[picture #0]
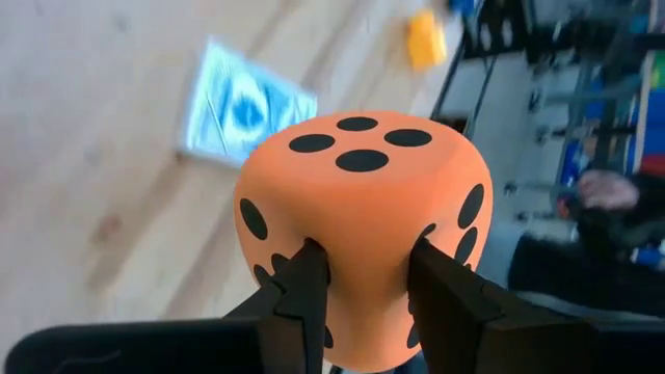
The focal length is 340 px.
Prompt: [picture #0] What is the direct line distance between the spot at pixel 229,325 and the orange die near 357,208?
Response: 57 mm

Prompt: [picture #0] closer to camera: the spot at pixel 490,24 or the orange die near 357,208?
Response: the orange die near 357,208

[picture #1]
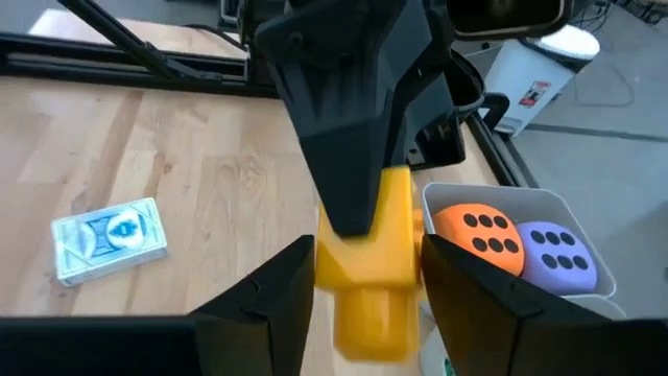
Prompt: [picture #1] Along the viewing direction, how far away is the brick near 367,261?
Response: 102 mm

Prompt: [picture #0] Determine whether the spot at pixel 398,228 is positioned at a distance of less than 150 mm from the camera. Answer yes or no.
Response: yes

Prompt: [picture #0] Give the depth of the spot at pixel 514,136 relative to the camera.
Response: 3290 mm

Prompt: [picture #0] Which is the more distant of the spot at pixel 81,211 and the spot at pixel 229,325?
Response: the spot at pixel 81,211

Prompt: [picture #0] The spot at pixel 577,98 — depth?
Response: 3468 mm

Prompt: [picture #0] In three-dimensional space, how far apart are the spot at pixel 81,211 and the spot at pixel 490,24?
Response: 775 mm

